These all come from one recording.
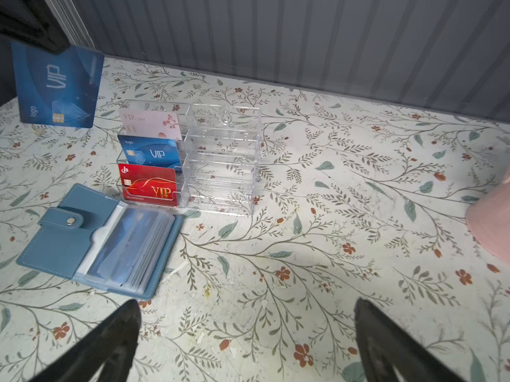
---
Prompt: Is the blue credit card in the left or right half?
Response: left

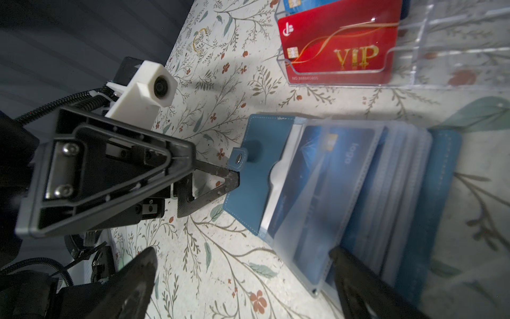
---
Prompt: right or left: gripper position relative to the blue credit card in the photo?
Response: left

